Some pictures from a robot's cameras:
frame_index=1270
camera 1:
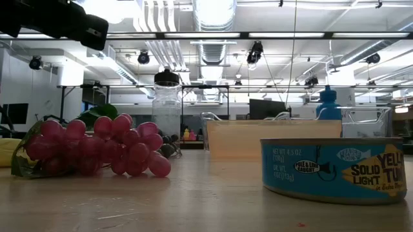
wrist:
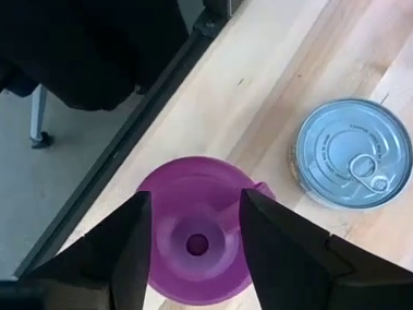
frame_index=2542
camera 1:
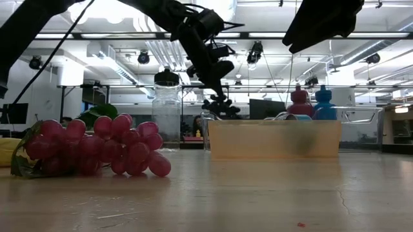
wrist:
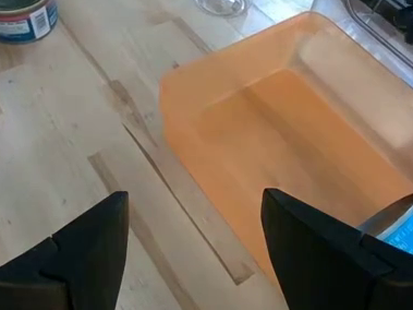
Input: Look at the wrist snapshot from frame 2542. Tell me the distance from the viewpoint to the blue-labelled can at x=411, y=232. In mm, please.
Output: By my estimate, the blue-labelled can at x=411, y=232 is 224mm from the camera.
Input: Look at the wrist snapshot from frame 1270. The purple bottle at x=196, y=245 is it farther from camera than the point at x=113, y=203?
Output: Nope
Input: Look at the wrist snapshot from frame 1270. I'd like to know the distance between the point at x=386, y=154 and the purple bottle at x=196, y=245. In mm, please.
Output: The point at x=386, y=154 and the purple bottle at x=196, y=245 sit about 224mm from each other.
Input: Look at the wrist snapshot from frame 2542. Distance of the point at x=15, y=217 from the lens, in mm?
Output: The photo places the point at x=15, y=217 at a depth of 263mm.
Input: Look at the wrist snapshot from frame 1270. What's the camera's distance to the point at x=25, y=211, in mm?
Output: Looking through the camera, the point at x=25, y=211 is about 1138mm away.
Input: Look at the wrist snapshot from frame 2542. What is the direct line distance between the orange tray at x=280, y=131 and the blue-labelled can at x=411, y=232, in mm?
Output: The estimated distance from the blue-labelled can at x=411, y=232 to the orange tray at x=280, y=131 is 153mm.
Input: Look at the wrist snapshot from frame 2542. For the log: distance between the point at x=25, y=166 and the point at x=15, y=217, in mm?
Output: In the real scene, the point at x=25, y=166 and the point at x=15, y=217 are separated by 45mm, point to point.
